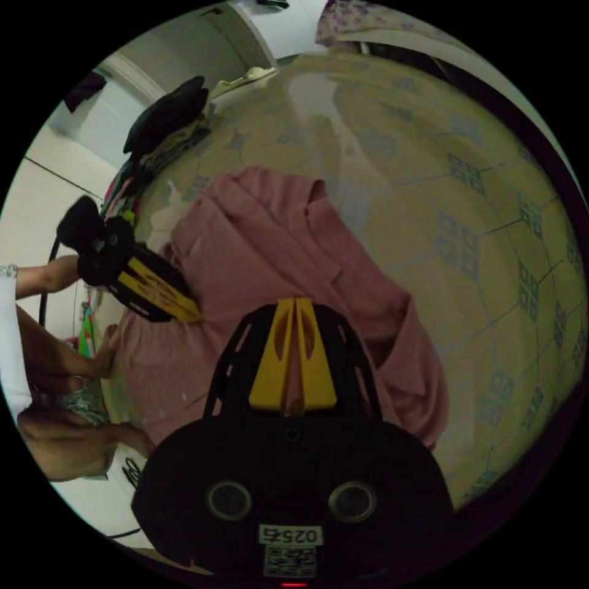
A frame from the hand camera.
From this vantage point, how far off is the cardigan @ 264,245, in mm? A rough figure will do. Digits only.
207
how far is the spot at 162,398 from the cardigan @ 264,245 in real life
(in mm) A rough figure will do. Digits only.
336
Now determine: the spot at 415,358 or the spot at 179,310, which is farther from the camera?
spot at 179,310
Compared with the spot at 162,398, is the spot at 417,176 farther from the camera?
no
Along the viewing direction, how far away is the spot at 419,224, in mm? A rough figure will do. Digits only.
168
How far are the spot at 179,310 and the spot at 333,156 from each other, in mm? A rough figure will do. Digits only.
326
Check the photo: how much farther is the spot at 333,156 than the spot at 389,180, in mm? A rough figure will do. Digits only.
31
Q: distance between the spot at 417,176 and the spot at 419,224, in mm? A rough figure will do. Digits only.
93
